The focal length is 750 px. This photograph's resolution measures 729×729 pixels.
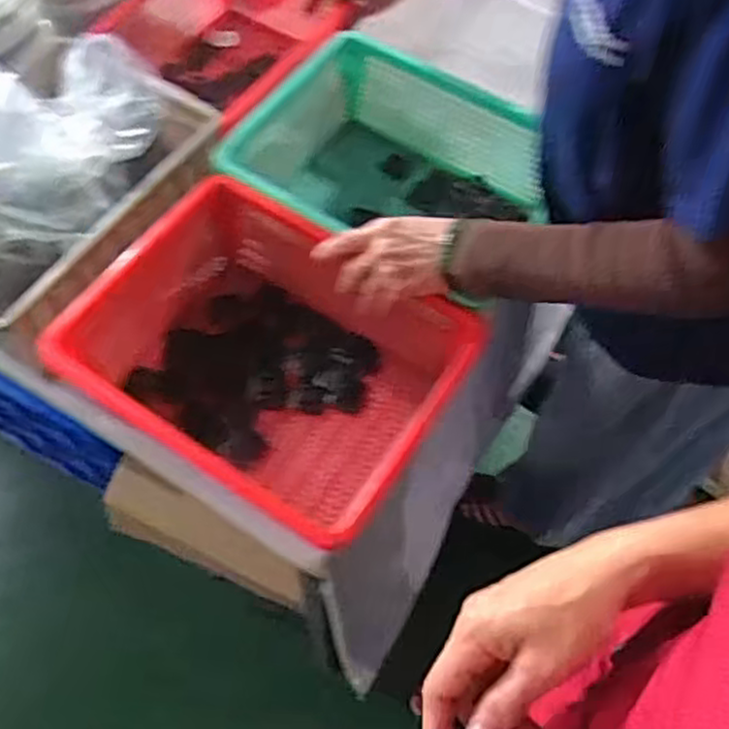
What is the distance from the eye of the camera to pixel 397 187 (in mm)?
827

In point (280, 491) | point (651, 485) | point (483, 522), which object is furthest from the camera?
point (483, 522)

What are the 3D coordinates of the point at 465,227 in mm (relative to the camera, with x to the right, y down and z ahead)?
(84, -113, 621)

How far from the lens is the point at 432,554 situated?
1067 mm

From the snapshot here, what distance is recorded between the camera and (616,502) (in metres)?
1.012

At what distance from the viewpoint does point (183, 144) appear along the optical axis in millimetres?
751

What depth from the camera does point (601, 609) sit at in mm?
370

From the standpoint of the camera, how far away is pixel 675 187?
48.1cm

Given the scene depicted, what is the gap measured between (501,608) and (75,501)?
1.178 m

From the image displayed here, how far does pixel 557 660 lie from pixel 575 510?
77.9 centimetres

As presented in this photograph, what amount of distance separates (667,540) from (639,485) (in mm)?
605

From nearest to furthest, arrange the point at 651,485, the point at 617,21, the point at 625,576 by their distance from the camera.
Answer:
the point at 625,576 → the point at 617,21 → the point at 651,485

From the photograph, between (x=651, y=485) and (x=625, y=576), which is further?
(x=651, y=485)

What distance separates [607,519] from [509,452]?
1.253 feet

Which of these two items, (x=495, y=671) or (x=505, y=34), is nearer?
(x=495, y=671)

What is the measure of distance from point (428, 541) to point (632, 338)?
46.3 cm

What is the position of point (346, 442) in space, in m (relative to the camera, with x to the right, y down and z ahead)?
(-0.016, 0.072, 0.692)

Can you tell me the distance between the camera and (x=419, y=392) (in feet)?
2.361

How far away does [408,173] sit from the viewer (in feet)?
2.787

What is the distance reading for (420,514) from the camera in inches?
41.64

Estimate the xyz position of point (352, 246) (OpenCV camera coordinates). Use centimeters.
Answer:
(-1.0, -10.1, 64.7)

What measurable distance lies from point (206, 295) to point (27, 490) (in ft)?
2.863
